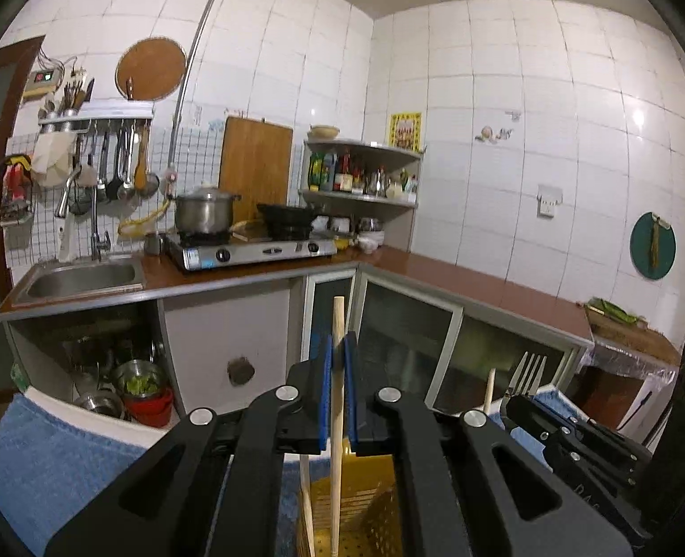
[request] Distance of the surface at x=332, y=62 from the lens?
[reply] Somewhere near 1.50 metres.
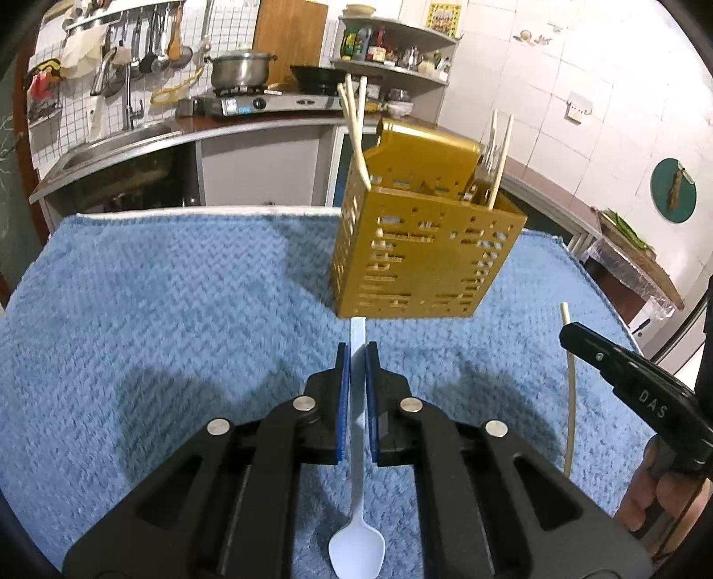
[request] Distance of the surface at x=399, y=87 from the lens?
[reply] Somewhere near 1.55 metres.
